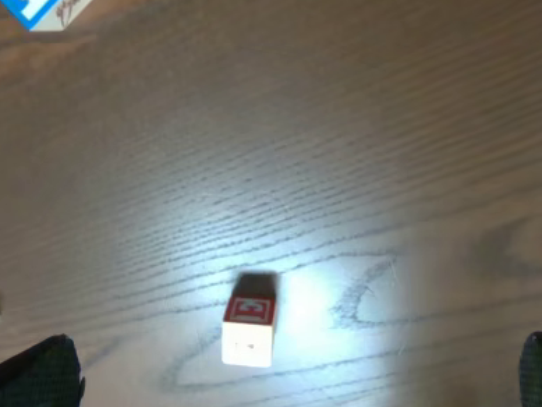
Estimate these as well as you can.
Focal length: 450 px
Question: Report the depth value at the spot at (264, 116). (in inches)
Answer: 9.9 inches

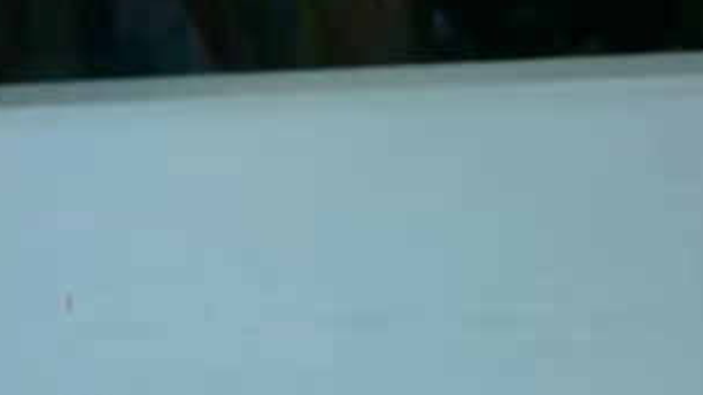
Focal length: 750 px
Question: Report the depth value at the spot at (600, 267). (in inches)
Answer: 25.8 inches

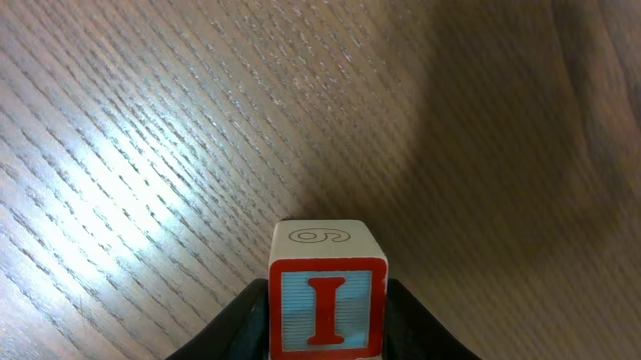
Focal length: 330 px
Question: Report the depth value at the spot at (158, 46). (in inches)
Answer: 3.7 inches

